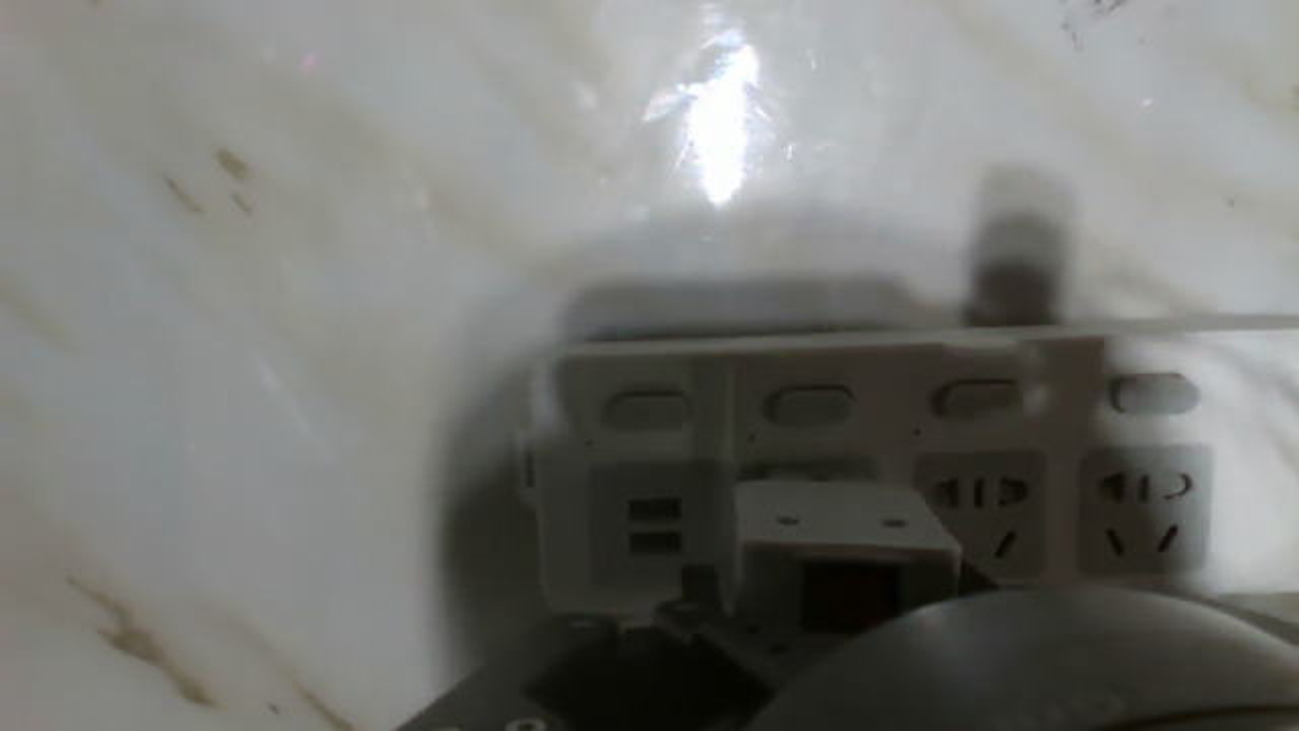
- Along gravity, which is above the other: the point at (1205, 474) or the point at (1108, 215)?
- the point at (1205, 474)
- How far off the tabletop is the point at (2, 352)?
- 0.0 cm
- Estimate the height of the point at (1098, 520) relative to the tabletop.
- 3.2 cm
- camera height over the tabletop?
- 26.1 cm
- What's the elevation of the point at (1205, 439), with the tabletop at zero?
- 3.2 cm
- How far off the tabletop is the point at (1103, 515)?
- 3.2 cm
